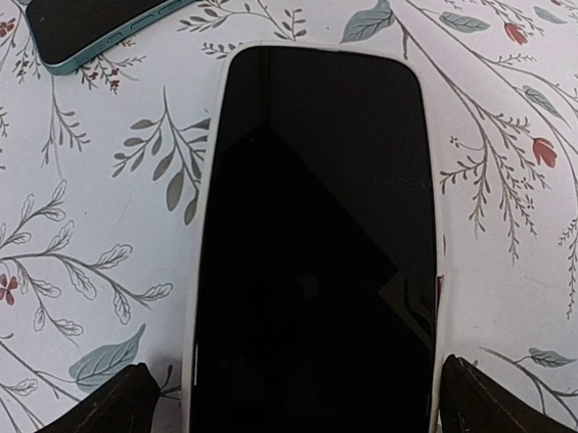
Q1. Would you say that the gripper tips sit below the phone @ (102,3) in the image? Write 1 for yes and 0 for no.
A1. 1

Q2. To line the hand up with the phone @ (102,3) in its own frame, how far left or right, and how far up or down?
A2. left 89 mm and up 120 mm

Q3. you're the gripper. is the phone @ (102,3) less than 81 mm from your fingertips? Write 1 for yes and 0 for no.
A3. 0

